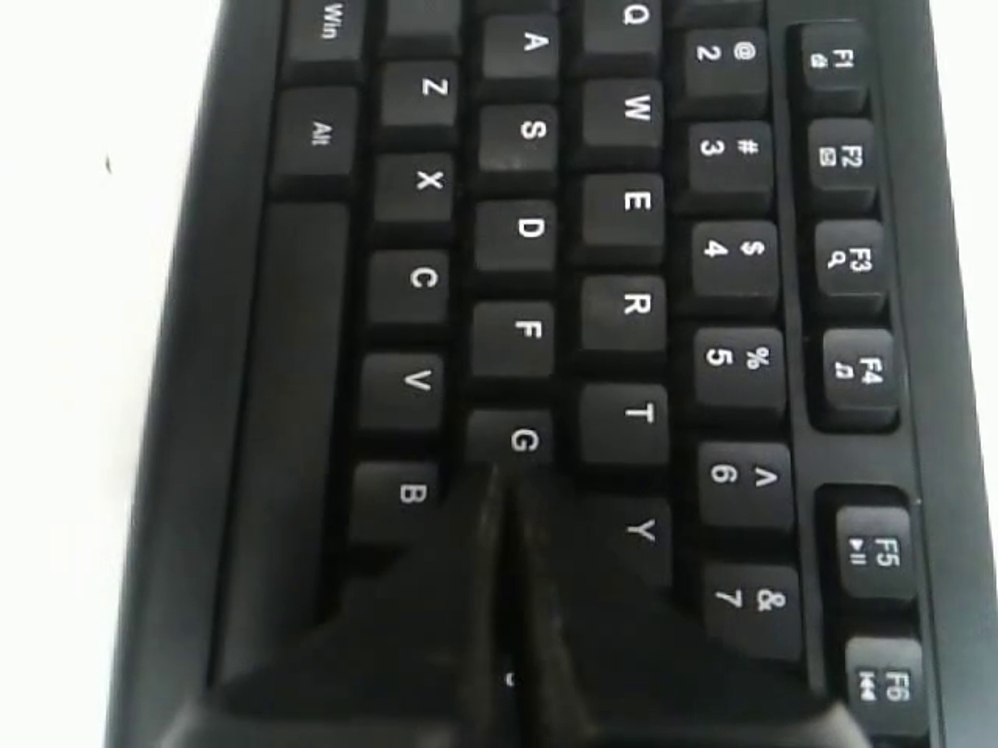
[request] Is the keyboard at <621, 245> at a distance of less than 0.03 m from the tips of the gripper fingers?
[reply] no
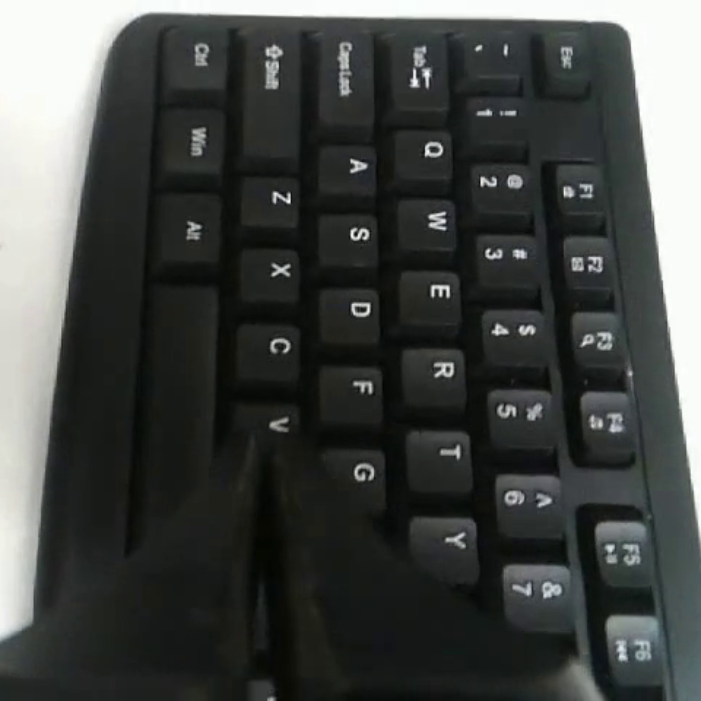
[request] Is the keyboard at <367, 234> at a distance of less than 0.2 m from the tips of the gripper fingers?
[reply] yes
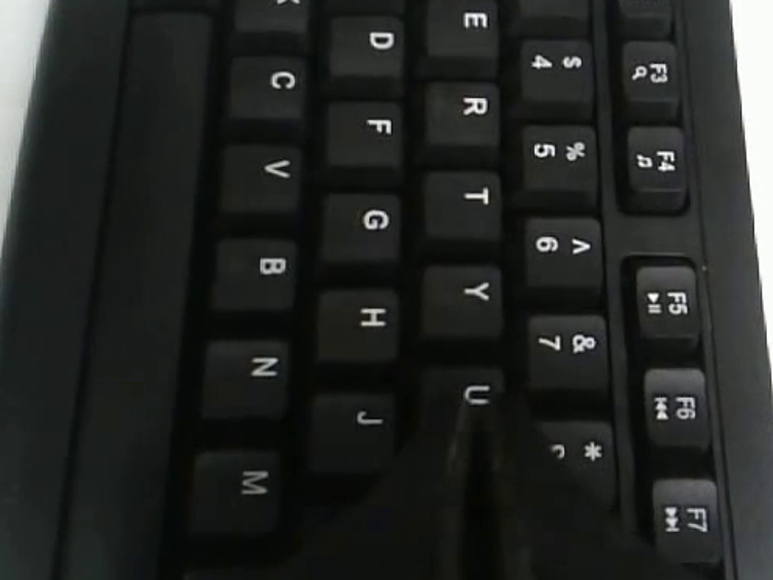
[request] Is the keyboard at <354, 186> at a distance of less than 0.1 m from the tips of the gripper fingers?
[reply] yes
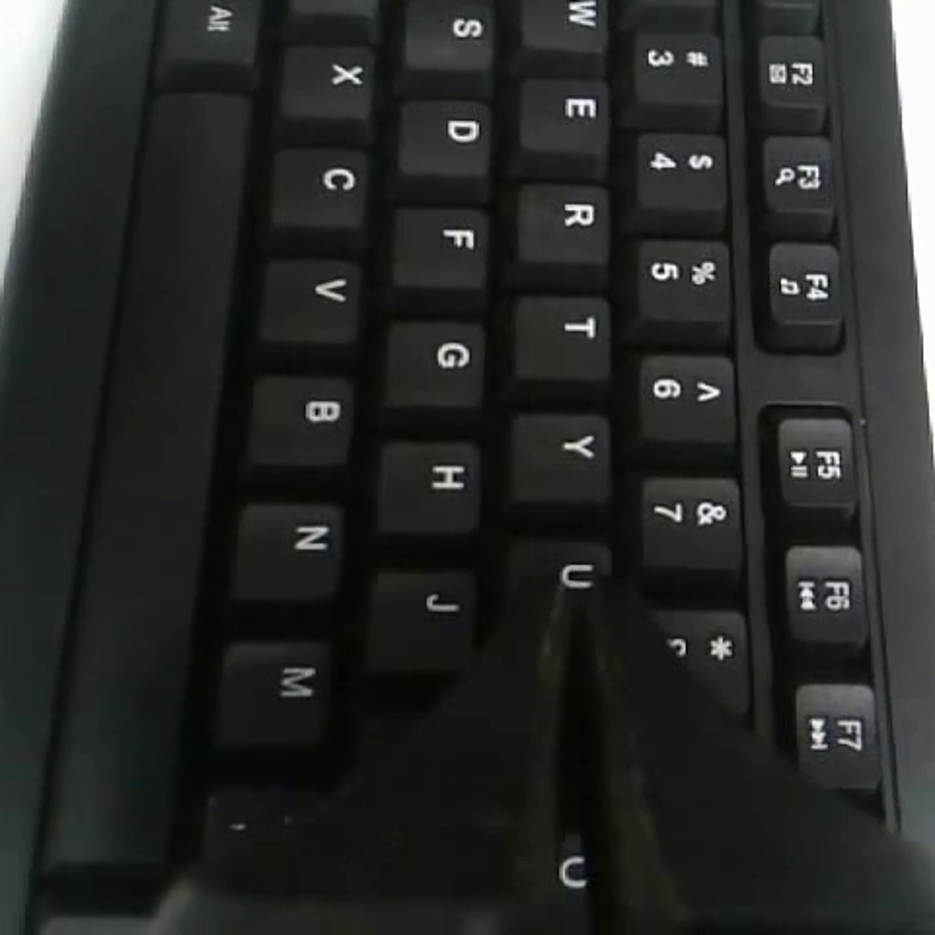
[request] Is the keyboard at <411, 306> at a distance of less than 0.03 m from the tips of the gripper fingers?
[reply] no
